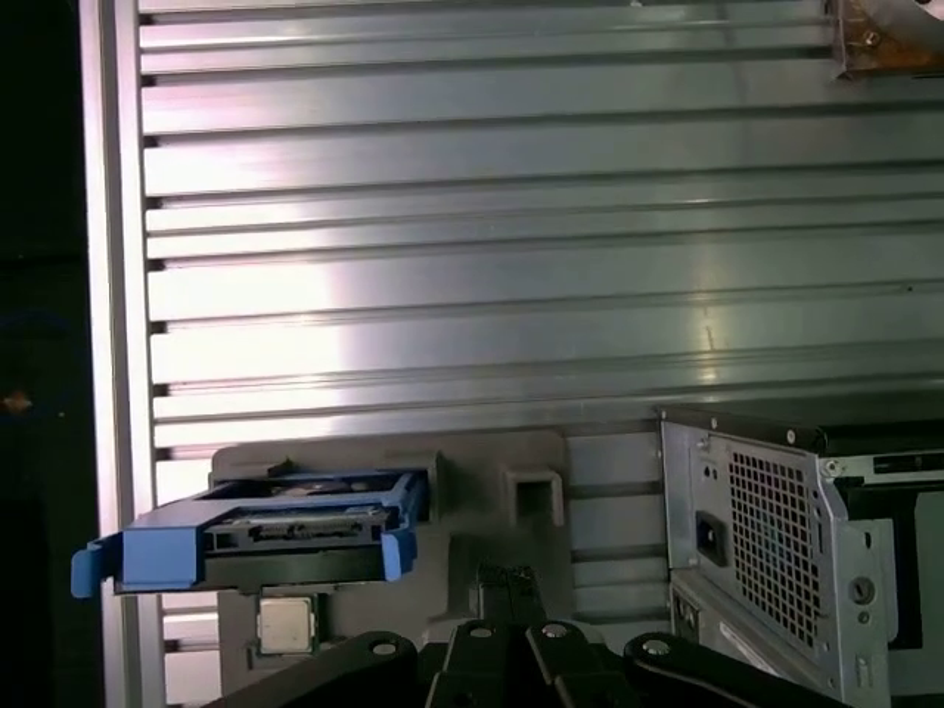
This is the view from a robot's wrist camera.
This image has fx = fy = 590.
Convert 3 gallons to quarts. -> 12 quarts
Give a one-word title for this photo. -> Workbench
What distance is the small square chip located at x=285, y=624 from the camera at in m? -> About 0.341 m
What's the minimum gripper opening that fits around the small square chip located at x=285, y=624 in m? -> About 0.034 m
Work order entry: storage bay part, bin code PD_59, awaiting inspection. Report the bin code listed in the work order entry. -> PD_59
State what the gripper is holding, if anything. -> nothing clearly visible
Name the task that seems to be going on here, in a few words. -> computer assembly or disassembly
